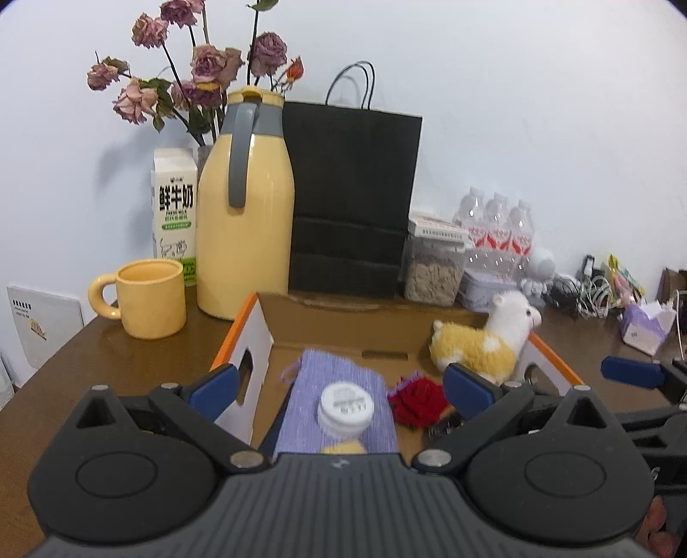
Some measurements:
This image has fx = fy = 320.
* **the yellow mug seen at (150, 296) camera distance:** 33.4 cm
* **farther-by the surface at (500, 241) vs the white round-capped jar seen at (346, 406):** 39.5 cm
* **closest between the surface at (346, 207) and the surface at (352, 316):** the surface at (352, 316)
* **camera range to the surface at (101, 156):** 55.7 cm
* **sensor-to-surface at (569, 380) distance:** 25.4 cm
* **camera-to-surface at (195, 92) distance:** 36.5 cm
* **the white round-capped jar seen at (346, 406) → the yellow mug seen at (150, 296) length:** 26.7 cm
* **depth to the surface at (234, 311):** 42.1 cm
